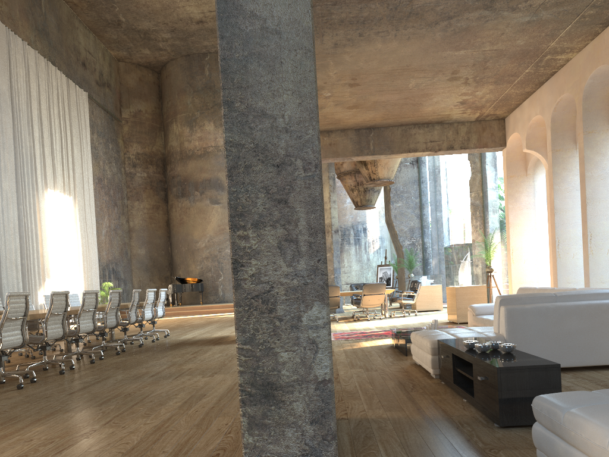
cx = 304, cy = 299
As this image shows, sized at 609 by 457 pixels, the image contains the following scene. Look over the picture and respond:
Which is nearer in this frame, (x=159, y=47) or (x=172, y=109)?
(x=159, y=47)

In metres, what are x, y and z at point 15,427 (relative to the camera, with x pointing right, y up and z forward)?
(-2.11, -0.94, 3.82)

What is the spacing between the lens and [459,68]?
24.2 feet

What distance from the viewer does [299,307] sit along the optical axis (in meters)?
2.42

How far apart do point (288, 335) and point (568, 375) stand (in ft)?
10.5

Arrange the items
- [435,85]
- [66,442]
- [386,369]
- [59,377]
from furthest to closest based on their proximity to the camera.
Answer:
[435,85] > [59,377] > [386,369] > [66,442]

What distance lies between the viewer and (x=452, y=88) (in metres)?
8.17

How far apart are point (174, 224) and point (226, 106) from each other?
23047 mm

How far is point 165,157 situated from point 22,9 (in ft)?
32.2

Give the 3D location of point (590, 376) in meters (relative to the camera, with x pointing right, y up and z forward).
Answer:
(2.43, -0.66, 4.44)

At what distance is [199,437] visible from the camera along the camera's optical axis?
328cm

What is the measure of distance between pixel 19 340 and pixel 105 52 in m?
20.5

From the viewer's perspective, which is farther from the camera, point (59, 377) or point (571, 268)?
point (571, 268)

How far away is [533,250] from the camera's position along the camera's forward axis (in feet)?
32.9

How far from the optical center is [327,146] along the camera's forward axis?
10.0 meters

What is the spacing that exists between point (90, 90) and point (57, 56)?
2549 mm

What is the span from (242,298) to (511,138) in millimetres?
8929

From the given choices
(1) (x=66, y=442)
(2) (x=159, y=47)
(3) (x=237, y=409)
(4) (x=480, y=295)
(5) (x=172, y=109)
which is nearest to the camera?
(1) (x=66, y=442)

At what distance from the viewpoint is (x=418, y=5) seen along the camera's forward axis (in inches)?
222

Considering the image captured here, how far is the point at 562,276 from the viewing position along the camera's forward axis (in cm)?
811

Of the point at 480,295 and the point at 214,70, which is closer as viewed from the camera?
the point at 480,295

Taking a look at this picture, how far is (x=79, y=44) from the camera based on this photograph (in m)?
19.8

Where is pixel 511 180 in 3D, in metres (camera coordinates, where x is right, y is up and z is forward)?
(3.96, 2.28, 10.00)
